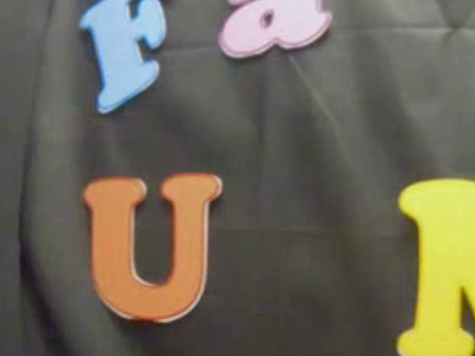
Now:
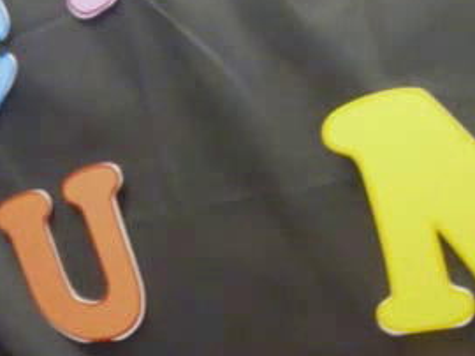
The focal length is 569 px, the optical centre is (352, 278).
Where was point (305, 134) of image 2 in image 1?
[384, 196]
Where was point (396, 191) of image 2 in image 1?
[440, 252]
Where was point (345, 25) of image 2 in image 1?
[436, 124]
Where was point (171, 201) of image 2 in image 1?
[255, 219]
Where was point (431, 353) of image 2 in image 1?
out of view
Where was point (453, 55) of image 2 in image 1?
out of view
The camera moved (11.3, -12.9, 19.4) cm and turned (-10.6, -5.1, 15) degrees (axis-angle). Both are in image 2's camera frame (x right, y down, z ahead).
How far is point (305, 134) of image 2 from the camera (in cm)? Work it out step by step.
Same point in image 1: (384, 196)
Lens distortion: too large to triangulate
Depth ≈ 60.8 cm
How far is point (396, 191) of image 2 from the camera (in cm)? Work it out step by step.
Same point in image 1: (440, 252)
Lens distortion: too large to triangulate
Depth ≈ 60.1 cm
